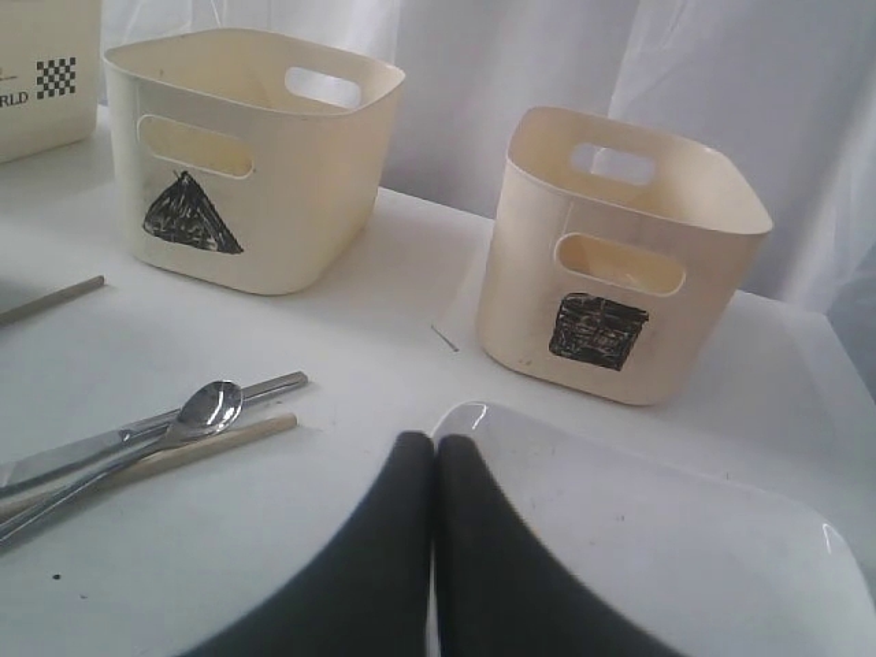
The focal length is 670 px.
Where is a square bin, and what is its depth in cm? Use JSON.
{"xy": [616, 262], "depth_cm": 44.7}
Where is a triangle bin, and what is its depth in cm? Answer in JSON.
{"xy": [248, 170], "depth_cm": 47.6}
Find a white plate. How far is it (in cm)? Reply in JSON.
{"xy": [657, 549], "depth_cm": 37.3}
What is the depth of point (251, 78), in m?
0.644
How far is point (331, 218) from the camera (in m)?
0.523
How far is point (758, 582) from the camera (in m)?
0.365
